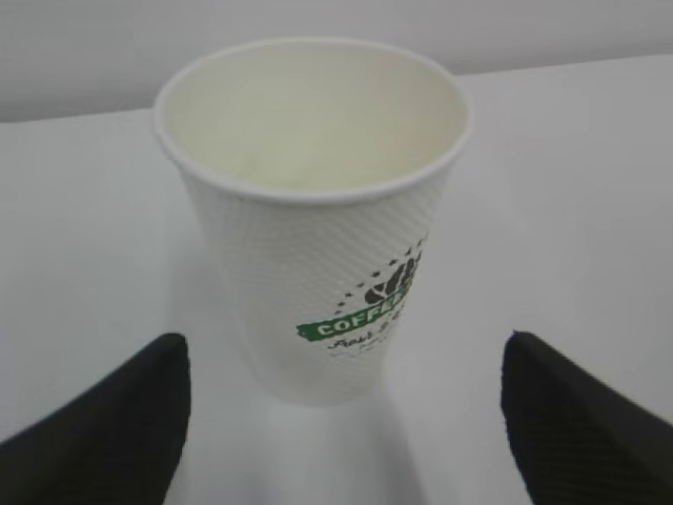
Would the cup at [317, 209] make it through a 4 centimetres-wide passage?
No.
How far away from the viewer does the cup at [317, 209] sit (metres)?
0.112 metres.
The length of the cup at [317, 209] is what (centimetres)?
10.1 centimetres.
